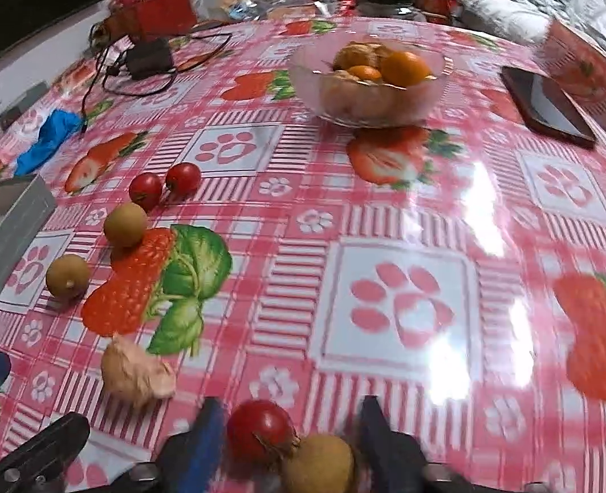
Where along the depth axis is pixel (539, 391), counting from the camera, in inches? Digits only.
Answer:
4.6
Estimate how far pixel (227, 386) lies from pixel (16, 223) in the physical scene. Give it in inches. Digits only.
Answer:
8.5
Which of pixel (16, 223) and pixel (432, 31) is the camera farther from?
Answer:
pixel (432, 31)
What's the depth of pixel (239, 154) in this frame, in inches? Digits only.
Answer:
9.6
Determine whether pixel (227, 386) or pixel (31, 109) is closer to the camera.
Answer:
pixel (227, 386)
